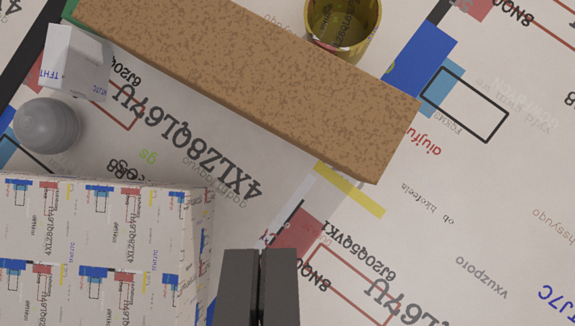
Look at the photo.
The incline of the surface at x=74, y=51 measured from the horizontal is 90°.
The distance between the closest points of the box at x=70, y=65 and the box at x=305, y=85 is 2.3 centimetres.
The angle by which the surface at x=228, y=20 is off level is 0°.
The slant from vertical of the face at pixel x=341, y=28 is 90°.
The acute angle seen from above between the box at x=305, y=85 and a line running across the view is 29°.
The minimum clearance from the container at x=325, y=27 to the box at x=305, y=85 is 1.1 centimetres.
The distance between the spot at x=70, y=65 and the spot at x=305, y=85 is 16.5 centimetres.
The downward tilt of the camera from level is 86°.
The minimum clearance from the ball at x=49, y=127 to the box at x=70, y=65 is 0.7 centimetres.
